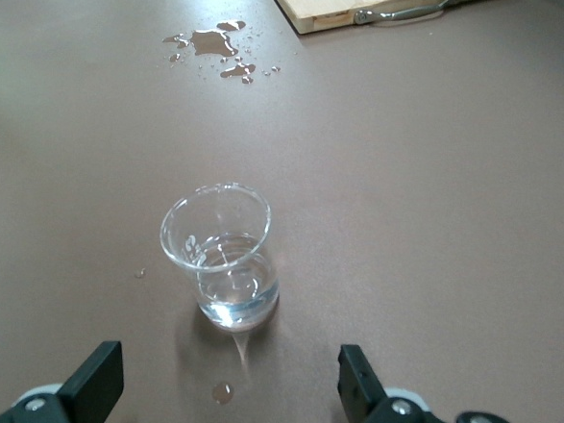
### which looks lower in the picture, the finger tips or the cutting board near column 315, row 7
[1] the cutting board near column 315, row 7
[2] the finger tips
2

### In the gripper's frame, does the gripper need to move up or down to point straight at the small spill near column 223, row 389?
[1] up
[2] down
2

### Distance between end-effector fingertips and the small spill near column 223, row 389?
2.3 centimetres

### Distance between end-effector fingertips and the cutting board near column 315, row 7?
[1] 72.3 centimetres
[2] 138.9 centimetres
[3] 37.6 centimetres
3

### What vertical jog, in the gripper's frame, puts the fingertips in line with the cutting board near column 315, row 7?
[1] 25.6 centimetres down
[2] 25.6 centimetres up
2

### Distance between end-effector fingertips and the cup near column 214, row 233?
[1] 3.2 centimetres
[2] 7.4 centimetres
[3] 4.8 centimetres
2

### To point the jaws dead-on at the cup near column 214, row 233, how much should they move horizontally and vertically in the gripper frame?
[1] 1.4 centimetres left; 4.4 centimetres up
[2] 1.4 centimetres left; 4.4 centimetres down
1

